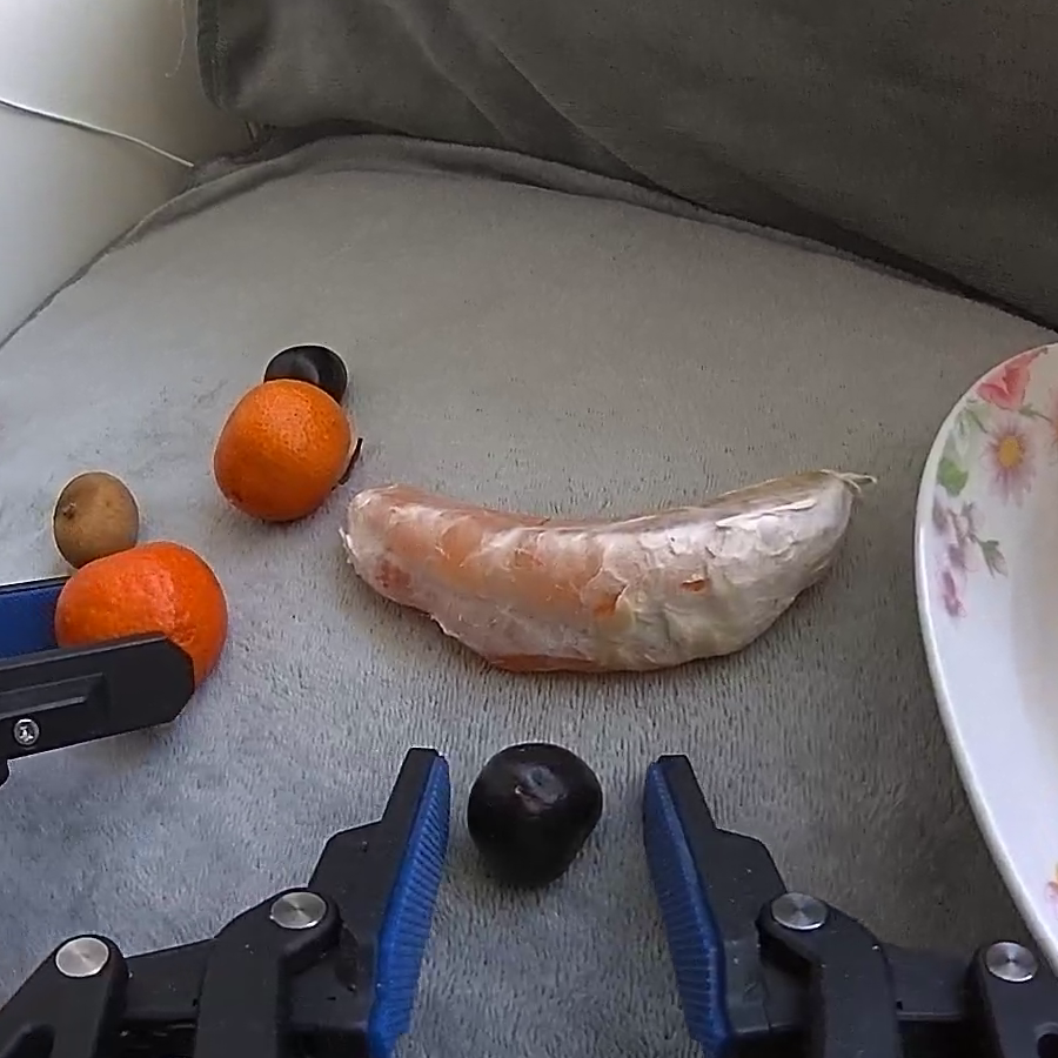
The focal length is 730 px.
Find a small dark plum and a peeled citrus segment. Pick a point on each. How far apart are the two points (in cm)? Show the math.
Small dark plum: pixel (535, 814), depth: about 10.9 cm
Peeled citrus segment: pixel (594, 578), depth: about 12.5 cm
Gap across the image: about 3.8 cm
Depth gap = 12.5 - 10.9 = 1.6 cm
Straight-line distance = sqrt(gap across the image^2 + depth gap^2) = sqrt(3.8^2 + 1.6^2) = 4.1 cm
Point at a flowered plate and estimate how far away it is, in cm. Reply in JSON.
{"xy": [1005, 602], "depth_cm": 11.4}
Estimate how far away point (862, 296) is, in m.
0.201
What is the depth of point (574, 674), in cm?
14.1
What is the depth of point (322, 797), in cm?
13.2
